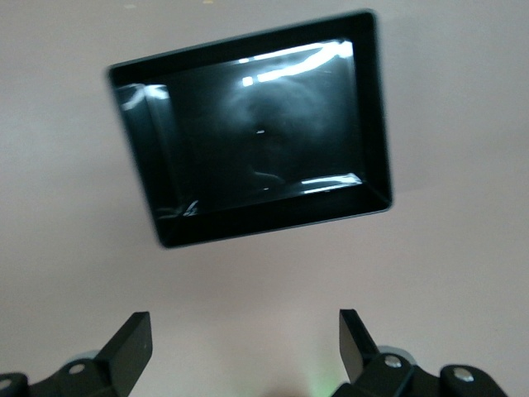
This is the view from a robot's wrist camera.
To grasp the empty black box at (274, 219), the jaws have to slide right.
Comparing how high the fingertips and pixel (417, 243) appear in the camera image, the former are lower.
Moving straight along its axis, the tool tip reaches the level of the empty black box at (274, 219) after 308 millimetres.
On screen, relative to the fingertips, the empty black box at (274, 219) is higher.
